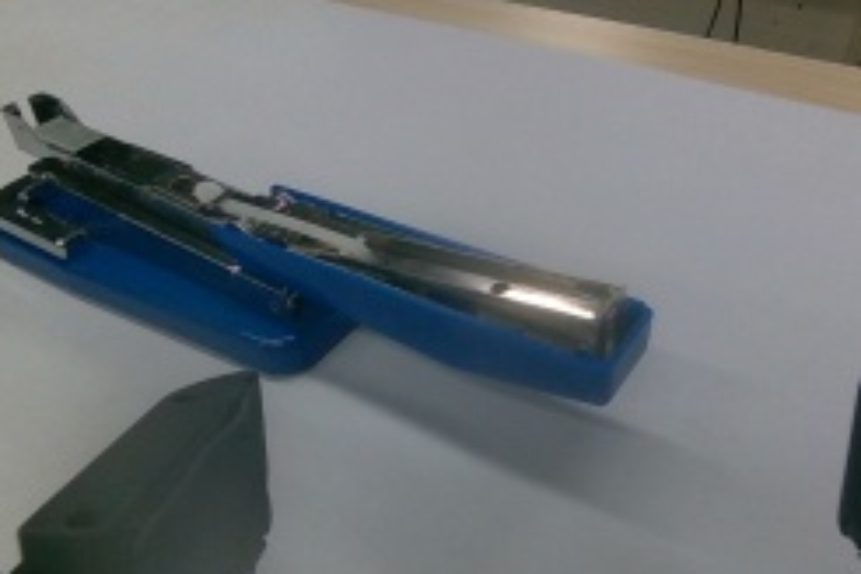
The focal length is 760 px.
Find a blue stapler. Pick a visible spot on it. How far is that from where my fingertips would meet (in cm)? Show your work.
Where the fingertips would meet: at (545, 421), depth: about 11.2 cm
Blue stapler: at (253, 271), depth: about 20.0 cm
Forward = object depth - fingertip depth = 20.0 - 11.2 = 8.8 cm
Right of the fingertips: about -7.0 cm
Down from the fingertips: about -3.3 cm
Total distance = sqrt(forward^2 + right^2 + down^2) = sqrt(8.8^2 + (-7.0)^2 + (-3.3)^2) = 11.7 cm
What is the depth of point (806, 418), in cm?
18.5
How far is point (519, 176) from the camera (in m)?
0.27
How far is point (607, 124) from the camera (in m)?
0.30
